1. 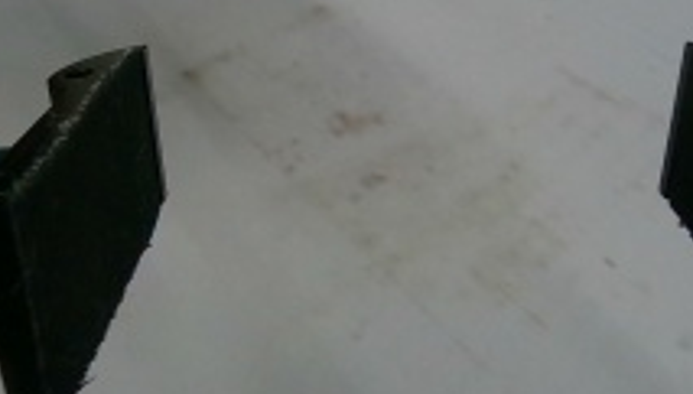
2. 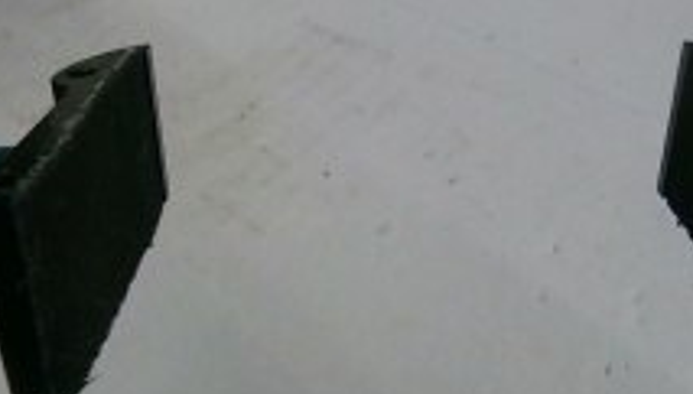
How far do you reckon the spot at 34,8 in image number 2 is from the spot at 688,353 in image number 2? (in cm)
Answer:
31
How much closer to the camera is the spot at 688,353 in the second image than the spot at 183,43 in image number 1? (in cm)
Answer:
11
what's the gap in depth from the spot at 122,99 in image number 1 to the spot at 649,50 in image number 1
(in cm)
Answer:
19
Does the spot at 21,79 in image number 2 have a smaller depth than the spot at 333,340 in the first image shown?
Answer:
no
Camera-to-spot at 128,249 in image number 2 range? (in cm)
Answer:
10
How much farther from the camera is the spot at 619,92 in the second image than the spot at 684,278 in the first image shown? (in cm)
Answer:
6
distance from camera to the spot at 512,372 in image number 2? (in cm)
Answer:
20
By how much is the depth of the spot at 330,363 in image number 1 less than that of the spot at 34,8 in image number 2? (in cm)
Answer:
12
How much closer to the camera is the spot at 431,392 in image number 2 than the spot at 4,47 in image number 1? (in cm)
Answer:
12
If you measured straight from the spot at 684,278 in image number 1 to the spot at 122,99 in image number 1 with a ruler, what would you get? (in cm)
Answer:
19
